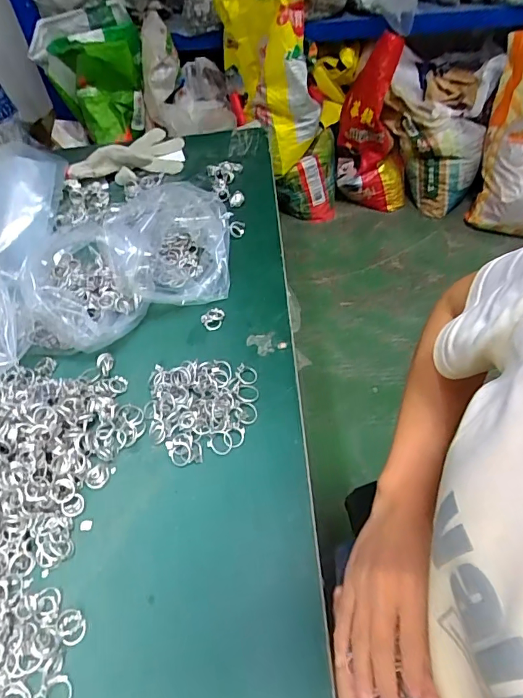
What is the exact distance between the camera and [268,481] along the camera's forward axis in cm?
43.1

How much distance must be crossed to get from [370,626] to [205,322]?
0.348 m

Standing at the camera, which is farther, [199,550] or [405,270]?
[405,270]

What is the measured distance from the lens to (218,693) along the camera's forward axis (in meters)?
0.339

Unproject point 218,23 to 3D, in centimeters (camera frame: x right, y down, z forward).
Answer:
(-13.9, -104.8, 145.8)

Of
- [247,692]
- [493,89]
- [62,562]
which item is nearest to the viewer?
[247,692]

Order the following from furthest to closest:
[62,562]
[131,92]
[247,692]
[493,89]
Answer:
[493,89] → [131,92] → [62,562] → [247,692]

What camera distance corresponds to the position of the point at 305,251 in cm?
166.3

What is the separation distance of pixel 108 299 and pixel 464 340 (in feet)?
1.291

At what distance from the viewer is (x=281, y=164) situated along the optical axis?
5.228ft

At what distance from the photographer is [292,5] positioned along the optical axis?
1338mm

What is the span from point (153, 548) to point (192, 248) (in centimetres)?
38.1

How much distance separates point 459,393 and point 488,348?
0.344 ft

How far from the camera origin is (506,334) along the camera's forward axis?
300 mm

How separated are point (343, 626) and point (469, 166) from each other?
170.1cm

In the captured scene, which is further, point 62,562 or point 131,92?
point 131,92

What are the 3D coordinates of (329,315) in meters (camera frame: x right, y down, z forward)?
(0.220, -0.109, 1.470)

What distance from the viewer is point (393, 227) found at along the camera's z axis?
1725mm

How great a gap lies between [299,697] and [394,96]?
193.1cm

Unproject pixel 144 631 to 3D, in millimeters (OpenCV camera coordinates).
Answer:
(-93, 225, 363)

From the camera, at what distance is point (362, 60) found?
161.0 cm

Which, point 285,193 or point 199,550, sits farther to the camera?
point 285,193

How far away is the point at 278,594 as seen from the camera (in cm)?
37.7
